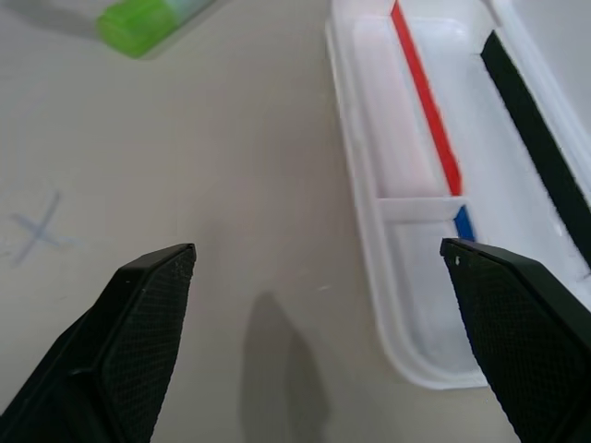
Input: I'd like the distance from the camera to the spot at (569, 137).
Output: The range from the camera to the spot at (569, 137) is 6.1 inches.
Input: depth of the spot at (524, 329)
Output: The spot at (524, 329) has a depth from the camera of 2.7 inches.
Input: Taking 5 inches as the threshold, is the spot at (113, 289) beyond it from the camera? Yes or no?
Output: no
Input: Guess how far the spot at (418, 72) is from the lens.
Output: The spot at (418, 72) sits 7.5 inches from the camera.
Input: So how far away from us is the spot at (552, 355) in this picture?
Output: The spot at (552, 355) has a depth from the camera of 2.4 inches.
Input: Measure how much further back the spot at (544, 237) is relative to the spot at (151, 297).
Output: The depth of the spot at (544, 237) exceeds that of the spot at (151, 297) by 3.1 inches.
Input: What is the direct line distance between the spot at (151, 297) and the spot at (569, 137)?
Output: The distance separating the spot at (151, 297) and the spot at (569, 137) is roughly 6.9 inches.
